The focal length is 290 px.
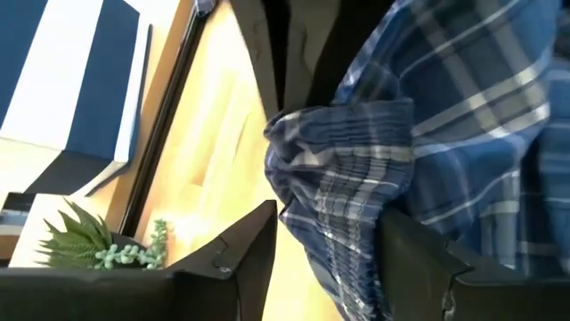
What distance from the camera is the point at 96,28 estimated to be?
0.479 meters

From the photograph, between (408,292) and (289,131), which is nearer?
(408,292)

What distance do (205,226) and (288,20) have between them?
0.272 metres

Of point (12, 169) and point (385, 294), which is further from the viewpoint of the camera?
point (12, 169)

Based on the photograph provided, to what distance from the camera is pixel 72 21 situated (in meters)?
0.445

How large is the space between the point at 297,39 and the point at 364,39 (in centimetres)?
2.2

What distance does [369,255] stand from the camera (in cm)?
9.4

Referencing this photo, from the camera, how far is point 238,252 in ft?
0.213

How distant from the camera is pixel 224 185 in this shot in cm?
32.2

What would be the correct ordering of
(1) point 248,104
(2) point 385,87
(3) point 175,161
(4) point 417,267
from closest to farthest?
1. (4) point 417,267
2. (2) point 385,87
3. (1) point 248,104
4. (3) point 175,161

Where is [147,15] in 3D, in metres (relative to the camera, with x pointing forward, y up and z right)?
(0.643, 0.332, -0.315)

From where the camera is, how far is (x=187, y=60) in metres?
0.476

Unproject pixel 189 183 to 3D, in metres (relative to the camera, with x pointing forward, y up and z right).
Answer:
(0.373, -0.025, -0.127)

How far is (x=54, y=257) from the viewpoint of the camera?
0.320m

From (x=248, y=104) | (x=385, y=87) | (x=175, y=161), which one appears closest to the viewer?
(x=385, y=87)

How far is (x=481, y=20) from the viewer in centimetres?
11.1

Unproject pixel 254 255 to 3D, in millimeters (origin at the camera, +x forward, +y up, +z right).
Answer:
(69, -22, -8)

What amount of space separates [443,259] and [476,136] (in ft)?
0.244

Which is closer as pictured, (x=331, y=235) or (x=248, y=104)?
(x=331, y=235)

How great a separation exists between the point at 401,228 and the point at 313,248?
0.047 m

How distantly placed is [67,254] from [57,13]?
35.9cm

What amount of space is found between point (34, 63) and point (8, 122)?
95mm

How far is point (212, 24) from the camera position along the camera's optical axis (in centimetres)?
45.5
